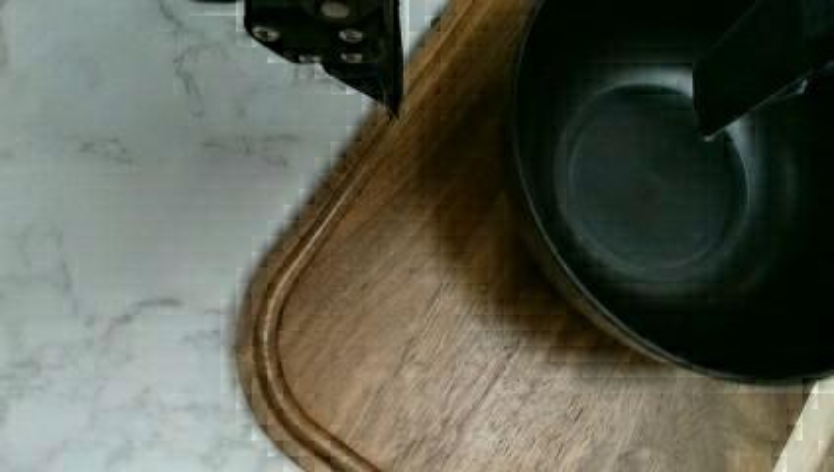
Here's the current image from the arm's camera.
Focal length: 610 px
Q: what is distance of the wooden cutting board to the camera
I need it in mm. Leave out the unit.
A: 246
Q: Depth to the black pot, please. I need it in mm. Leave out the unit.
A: 271
